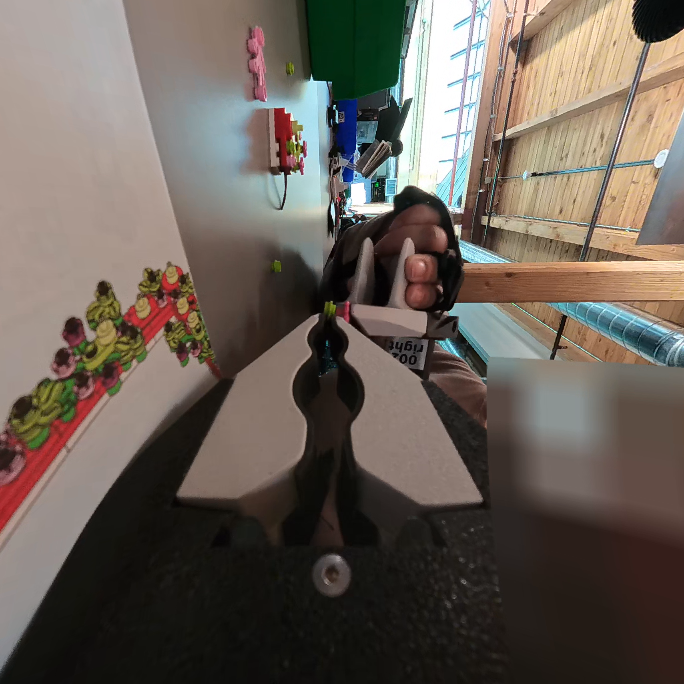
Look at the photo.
> Pick the farther one: the surface at (670, 132) or the surface at (7, 667).
The surface at (670, 132).
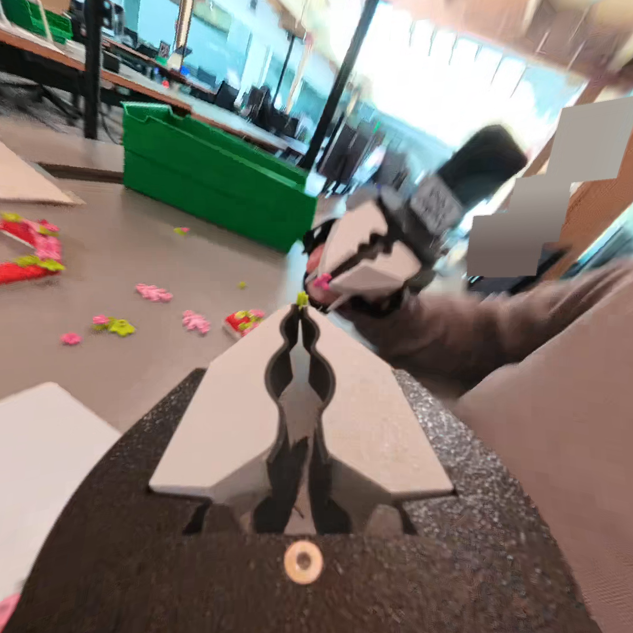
> Pick the farther one: the surface at (398, 589) or the surface at (572, 15).
The surface at (572, 15).
